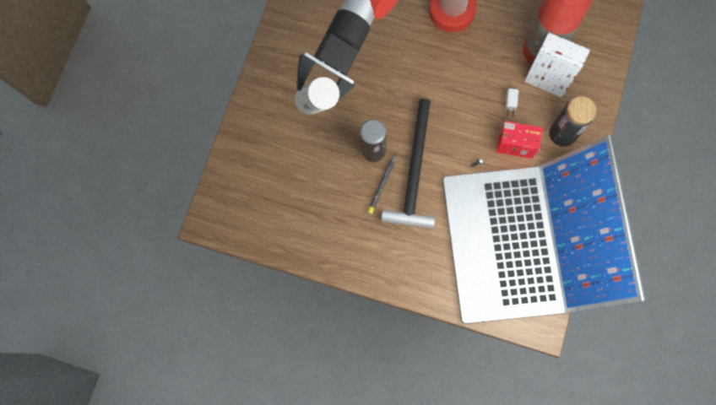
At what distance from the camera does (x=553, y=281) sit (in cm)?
134.0

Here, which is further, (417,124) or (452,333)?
(452,333)

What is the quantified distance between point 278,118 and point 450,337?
1.07 meters

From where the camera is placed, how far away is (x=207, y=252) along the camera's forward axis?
7.464ft

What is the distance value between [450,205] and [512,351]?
37.81 inches

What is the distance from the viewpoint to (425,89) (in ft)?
4.81

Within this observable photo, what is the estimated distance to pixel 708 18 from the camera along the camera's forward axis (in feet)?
7.89

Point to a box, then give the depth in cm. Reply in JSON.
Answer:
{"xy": [519, 140], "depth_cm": 135.7}

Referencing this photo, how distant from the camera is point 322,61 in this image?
1.16m

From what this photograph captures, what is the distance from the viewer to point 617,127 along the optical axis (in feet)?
7.61

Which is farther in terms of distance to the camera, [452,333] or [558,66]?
[452,333]

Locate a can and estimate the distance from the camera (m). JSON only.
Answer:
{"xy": [373, 140], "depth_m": 1.300}

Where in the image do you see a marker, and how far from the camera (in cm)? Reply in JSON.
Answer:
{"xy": [382, 186], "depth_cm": 140.4}

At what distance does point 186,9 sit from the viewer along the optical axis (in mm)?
2504

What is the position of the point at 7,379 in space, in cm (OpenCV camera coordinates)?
(-89.1, 44.9, 165.1)

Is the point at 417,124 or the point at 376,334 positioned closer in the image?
the point at 417,124

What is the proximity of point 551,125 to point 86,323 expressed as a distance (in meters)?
1.69

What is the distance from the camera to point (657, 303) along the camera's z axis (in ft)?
7.12

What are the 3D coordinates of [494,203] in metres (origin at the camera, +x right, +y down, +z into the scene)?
(0.290, 0.003, 1.383)

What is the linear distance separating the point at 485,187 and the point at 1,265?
1796mm
